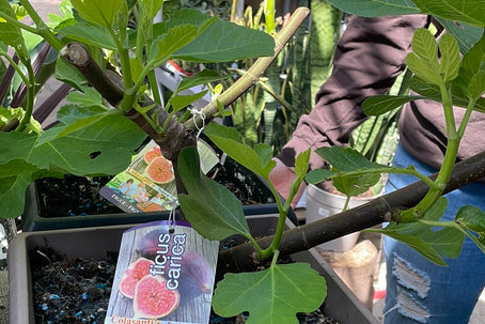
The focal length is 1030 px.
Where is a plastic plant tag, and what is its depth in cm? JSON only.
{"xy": [157, 307], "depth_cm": 86.6}
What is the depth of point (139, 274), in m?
0.890
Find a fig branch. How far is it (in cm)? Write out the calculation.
Pixel: (254, 68)
Edge pixels: (193, 126), (308, 10)
Size in pixels = √((308 - 193)² + (126 - 10)²) = 163 px
True size ≈ 15.4 cm
Depth = focal length × true size / size in pixels = 1030 × 15.4 / 163 = 97.3 cm
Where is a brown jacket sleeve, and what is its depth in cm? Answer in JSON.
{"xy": [364, 49], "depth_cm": 160.1}
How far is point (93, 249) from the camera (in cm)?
98.7
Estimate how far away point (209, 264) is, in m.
0.895
